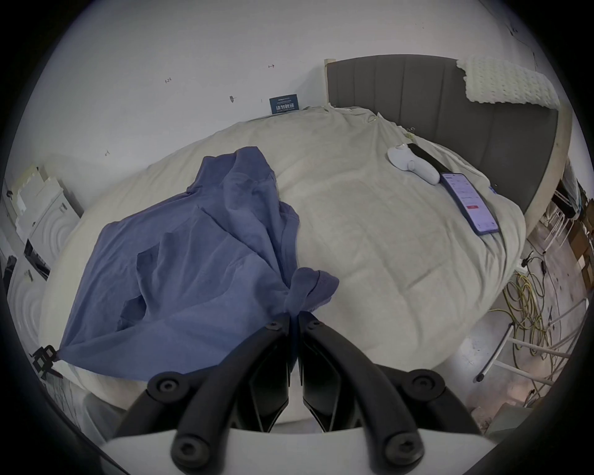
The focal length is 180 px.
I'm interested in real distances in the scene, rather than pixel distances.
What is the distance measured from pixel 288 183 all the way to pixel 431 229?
0.876 ft

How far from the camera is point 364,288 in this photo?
0.620ft

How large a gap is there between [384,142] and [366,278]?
401mm

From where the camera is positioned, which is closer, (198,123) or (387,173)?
(387,173)

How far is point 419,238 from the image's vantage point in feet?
0.715

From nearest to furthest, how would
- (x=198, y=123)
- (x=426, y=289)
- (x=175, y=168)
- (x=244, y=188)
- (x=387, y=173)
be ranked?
(x=426, y=289)
(x=244, y=188)
(x=387, y=173)
(x=175, y=168)
(x=198, y=123)

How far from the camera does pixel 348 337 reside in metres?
0.159

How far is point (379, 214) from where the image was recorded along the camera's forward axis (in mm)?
256

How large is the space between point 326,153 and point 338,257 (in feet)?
0.915

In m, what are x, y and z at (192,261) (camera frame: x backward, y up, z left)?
(-0.224, -0.034, 0.151)

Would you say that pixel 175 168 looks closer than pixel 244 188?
No

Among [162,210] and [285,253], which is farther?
[162,210]

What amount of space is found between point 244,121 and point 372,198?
1.021m

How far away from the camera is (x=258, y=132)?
60.6cm

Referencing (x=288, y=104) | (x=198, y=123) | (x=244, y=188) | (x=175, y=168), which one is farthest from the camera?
(x=288, y=104)

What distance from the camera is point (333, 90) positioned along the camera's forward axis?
746mm

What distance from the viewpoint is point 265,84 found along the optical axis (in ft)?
2.554

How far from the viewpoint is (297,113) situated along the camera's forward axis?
0.794 m

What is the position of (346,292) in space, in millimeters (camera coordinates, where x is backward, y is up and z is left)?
(-190, -62, -56)

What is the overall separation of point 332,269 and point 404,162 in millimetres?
300

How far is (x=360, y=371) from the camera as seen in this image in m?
0.050

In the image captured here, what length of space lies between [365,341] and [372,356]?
19 millimetres

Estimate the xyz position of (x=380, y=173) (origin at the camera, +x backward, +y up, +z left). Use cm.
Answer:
(-31.8, 13.0, -16.9)
